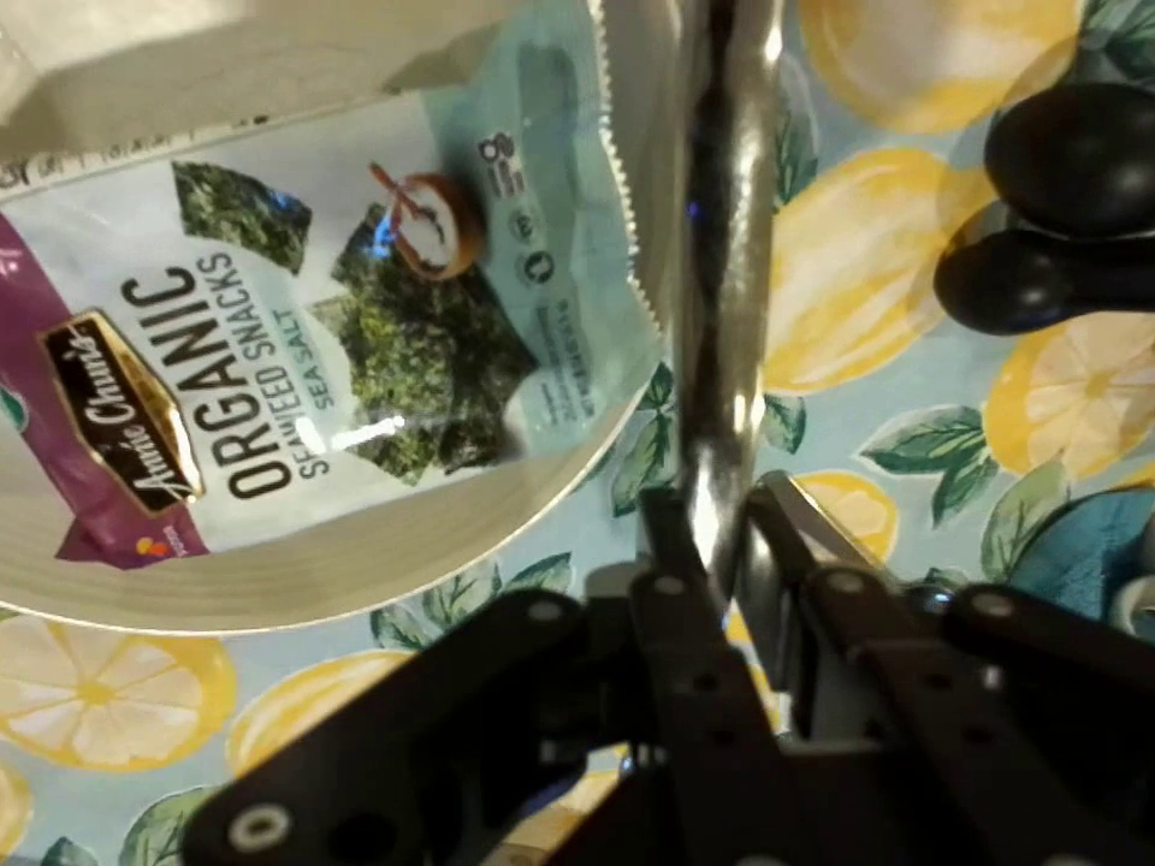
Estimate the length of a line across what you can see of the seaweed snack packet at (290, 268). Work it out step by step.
True span ≈ 8.4 cm
Edges: (249, 122), (360, 508)
Span in pixels = √((360 - 249)² + (508 - 122)²) = 402 px
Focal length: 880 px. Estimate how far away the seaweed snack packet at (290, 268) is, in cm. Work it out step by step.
Distance = focal length × true span / span in pixels = 880 × 8.4 / 402 = 18.4 cm
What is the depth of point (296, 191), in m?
0.161
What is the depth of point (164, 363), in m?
0.175
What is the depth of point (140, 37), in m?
0.179
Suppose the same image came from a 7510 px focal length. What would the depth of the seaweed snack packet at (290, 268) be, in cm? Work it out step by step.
Distance = focal length × true span / span in pixels = 7510 × 8.4 / 402 = 156.9 cm
